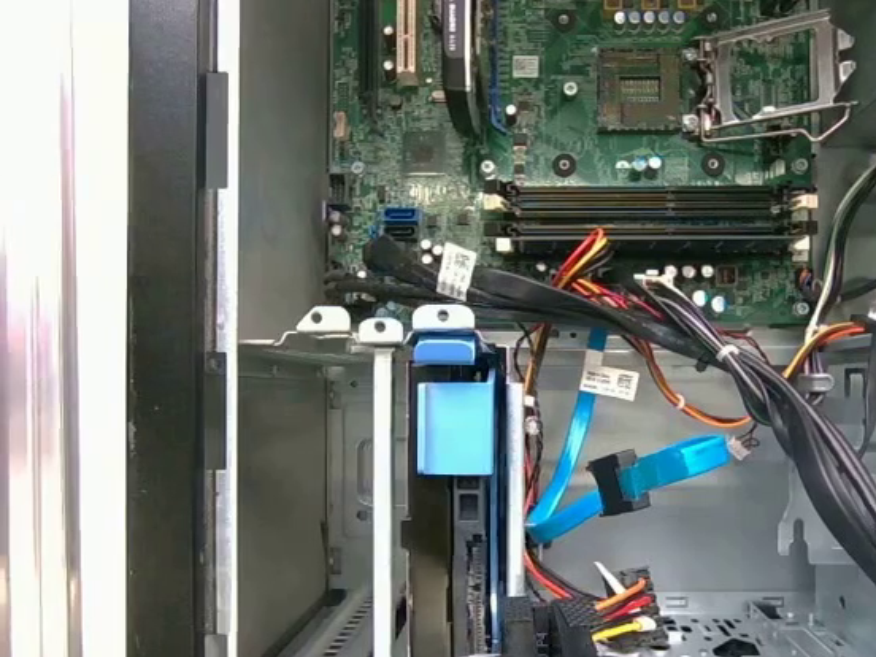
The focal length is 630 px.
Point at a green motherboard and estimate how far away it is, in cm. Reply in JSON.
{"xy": [591, 80], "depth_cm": 31.9}
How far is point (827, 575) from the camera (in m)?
0.30
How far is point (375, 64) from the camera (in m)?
0.32
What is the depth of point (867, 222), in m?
0.32
